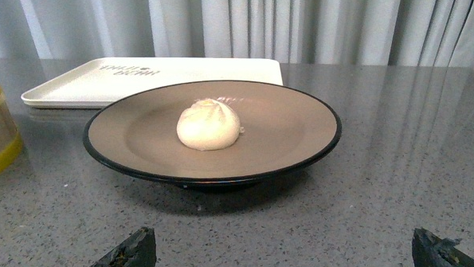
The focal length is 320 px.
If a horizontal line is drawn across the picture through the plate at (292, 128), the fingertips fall below it.
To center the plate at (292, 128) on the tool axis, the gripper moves 32 mm right and 54 mm down.
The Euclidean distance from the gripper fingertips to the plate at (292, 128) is 220 mm.
